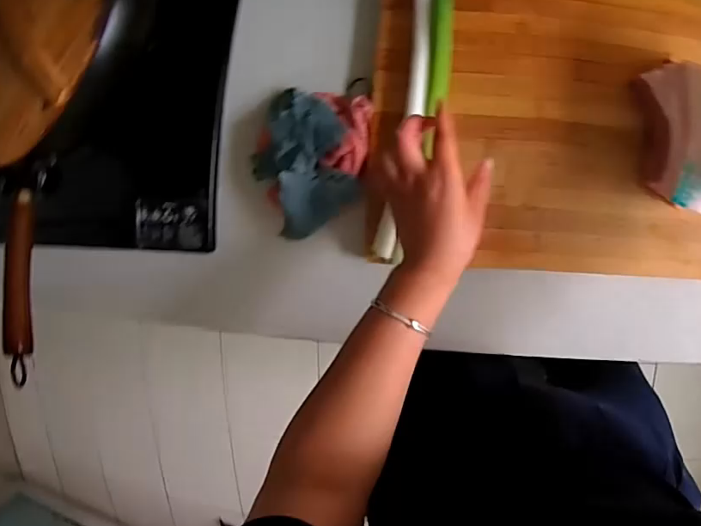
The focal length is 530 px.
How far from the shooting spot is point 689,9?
423 mm

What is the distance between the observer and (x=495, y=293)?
1.697 ft

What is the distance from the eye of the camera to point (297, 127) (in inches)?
20.31

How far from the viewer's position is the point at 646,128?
0.45m

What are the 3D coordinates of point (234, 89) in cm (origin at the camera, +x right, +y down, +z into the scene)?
(-14.5, -19.3, 57.8)

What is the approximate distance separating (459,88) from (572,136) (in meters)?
0.12

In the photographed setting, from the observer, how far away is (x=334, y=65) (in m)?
0.54

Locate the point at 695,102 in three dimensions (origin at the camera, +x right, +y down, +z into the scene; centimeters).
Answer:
(30.2, -15.5, 39.1)

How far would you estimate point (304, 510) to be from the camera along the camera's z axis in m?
0.32

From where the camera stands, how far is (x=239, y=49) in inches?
22.56

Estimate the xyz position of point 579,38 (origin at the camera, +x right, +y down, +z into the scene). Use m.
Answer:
(0.213, -0.232, 0.462)

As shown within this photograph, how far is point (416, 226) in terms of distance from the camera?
427mm

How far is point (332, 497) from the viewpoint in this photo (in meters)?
0.33
